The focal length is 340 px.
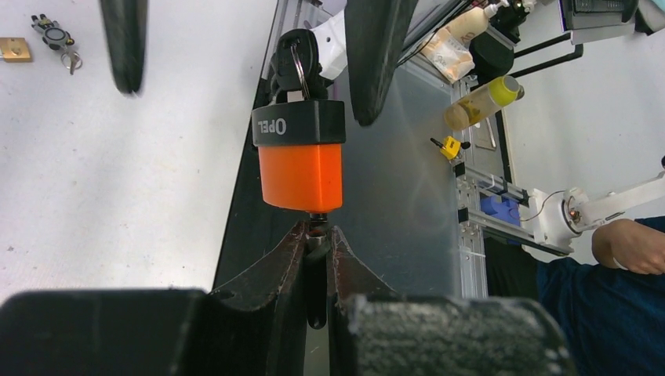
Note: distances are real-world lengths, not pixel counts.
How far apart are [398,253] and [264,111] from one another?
0.58 meters

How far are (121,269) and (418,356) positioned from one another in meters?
0.48

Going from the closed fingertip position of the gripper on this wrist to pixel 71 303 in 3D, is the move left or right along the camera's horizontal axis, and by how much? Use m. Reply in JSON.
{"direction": "left", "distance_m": 0.020}

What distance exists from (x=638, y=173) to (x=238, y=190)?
7.149ft

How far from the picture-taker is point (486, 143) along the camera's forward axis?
256.5 cm

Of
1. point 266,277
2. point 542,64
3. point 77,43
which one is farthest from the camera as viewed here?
point 542,64

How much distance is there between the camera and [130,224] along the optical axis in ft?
1.44

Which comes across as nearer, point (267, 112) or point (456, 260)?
point (267, 112)

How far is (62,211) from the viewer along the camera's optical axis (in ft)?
1.32

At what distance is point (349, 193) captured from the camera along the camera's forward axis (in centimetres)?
64.6

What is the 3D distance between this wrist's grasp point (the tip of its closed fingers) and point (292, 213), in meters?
0.42

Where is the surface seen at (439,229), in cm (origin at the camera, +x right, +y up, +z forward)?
(24.0, -8.3, 74.7)

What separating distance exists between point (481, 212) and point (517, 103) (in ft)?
7.12

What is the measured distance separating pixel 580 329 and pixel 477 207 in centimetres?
41.5

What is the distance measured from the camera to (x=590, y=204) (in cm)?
86.9

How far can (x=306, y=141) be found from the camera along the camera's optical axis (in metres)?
0.12

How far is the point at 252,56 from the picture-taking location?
0.62m

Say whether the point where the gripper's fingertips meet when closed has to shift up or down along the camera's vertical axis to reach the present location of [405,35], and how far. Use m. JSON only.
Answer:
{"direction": "up", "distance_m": 0.071}

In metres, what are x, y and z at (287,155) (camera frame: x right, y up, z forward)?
(-0.017, 0.014, 0.131)

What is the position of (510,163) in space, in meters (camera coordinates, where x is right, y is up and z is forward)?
(1.333, 0.215, 2.505)

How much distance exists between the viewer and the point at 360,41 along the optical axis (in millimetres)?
126

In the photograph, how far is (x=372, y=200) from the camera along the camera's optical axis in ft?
2.20

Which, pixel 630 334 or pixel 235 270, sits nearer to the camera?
pixel 235 270

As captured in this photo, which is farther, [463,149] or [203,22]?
[463,149]

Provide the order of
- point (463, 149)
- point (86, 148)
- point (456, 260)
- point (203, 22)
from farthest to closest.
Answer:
1. point (463, 149)
2. point (456, 260)
3. point (203, 22)
4. point (86, 148)

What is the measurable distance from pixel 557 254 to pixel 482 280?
0.32 meters

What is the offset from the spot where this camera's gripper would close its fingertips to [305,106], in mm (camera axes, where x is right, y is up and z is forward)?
(-4, 48, -26)
